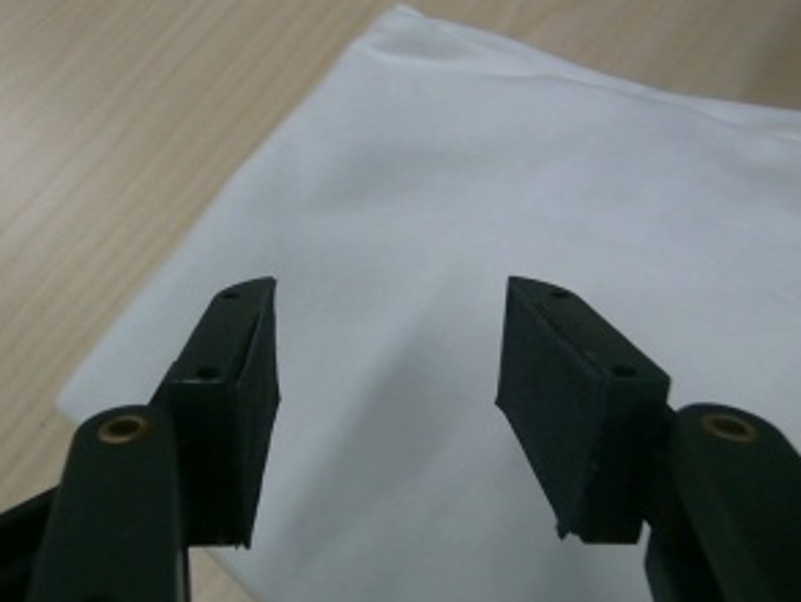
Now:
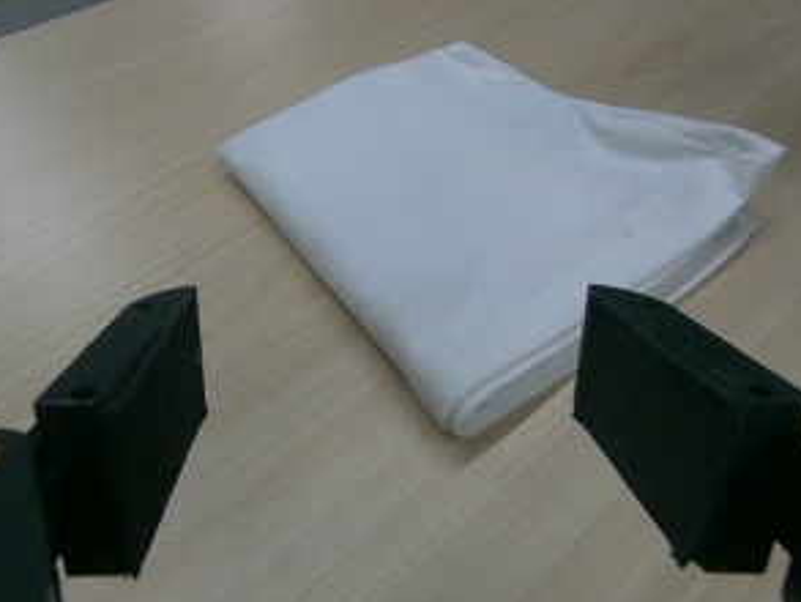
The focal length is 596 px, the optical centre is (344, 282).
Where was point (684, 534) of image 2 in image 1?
on the gripper
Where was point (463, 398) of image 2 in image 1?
out of view
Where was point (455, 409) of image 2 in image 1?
out of view
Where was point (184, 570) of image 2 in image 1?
out of view
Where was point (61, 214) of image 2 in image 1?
out of view
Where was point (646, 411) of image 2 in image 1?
on the gripper
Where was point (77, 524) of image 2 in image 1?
on the gripper
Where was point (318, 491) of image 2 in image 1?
out of view
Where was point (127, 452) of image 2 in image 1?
on the gripper
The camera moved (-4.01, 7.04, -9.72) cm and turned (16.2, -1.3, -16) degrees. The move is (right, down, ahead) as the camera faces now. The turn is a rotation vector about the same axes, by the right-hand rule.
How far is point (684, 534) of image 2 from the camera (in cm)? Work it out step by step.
In image 1: it moves with the camera, so can't triangulate
Estimated depth ≈ 7.1 cm
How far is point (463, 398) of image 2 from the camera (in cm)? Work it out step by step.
In image 1: out of view, so can't triangulate
Estimated depth ≈ 19.0 cm
